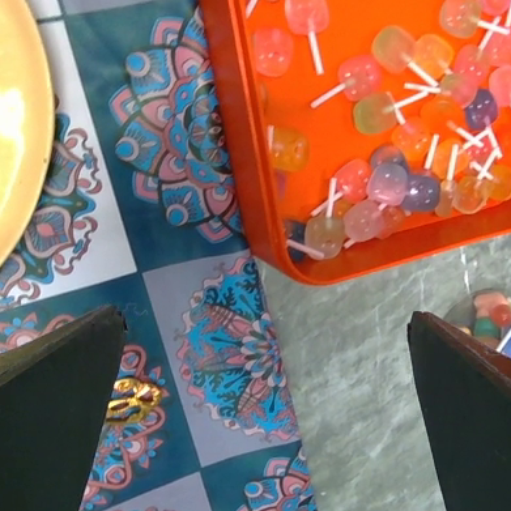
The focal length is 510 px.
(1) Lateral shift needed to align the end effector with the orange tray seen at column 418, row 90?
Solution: I'd say 7.6 cm to the right.
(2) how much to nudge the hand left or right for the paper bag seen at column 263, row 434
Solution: I can't see the paper bag here.
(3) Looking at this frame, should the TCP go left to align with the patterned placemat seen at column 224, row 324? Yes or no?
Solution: Yes.
